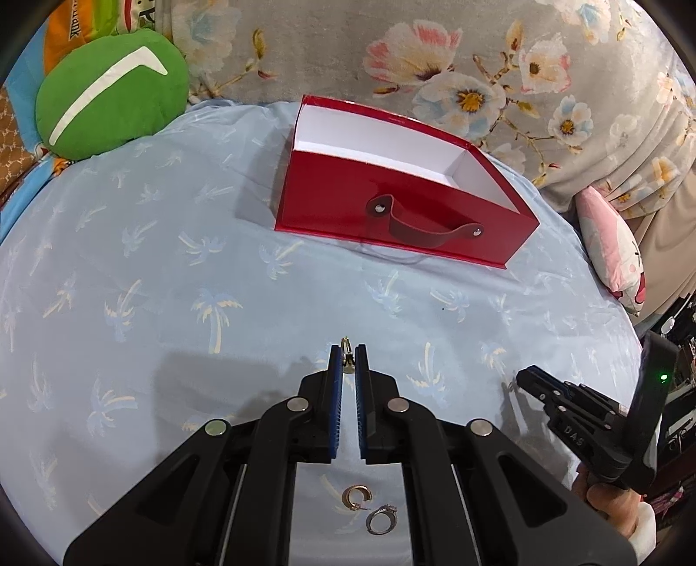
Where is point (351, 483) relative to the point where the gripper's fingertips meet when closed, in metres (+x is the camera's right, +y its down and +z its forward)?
(0.003, 0.098, 0.010)

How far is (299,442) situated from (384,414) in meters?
0.026

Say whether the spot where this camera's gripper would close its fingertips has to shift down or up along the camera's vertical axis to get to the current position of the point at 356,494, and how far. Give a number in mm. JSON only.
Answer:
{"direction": "down", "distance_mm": 105}

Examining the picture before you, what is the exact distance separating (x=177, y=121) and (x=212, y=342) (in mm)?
486

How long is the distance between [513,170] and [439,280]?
0.558 metres

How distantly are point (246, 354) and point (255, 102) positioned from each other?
563mm

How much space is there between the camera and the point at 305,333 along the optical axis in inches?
8.09

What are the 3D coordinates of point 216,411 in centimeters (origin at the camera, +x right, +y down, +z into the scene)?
(-8.7, 8.6, 14.8)

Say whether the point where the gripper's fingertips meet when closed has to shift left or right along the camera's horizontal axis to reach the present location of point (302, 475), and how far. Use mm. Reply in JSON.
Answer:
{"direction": "left", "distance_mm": 29}

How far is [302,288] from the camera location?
232 mm

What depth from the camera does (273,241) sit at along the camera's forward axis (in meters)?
0.258

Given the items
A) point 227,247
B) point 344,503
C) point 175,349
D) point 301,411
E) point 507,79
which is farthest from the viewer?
point 507,79

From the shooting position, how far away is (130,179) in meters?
0.261

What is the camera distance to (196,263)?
0.215 meters

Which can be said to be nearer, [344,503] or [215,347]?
[344,503]

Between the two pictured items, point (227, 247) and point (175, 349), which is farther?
point (227, 247)

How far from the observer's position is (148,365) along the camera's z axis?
148 mm

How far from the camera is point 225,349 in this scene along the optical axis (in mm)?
177

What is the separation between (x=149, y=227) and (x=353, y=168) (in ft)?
0.722

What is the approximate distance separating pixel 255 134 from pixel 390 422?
1.555 ft

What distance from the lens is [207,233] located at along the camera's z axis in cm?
24.1

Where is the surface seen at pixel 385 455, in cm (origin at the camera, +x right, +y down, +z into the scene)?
(1.0, 4.6, 6.0)

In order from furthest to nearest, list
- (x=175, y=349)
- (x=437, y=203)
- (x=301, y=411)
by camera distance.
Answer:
(x=437, y=203) → (x=175, y=349) → (x=301, y=411)

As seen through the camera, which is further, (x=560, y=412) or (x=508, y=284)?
(x=508, y=284)

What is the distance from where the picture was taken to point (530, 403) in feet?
0.696

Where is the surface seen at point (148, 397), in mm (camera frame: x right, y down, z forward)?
(-138, 80, 134)

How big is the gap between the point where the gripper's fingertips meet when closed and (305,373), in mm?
69
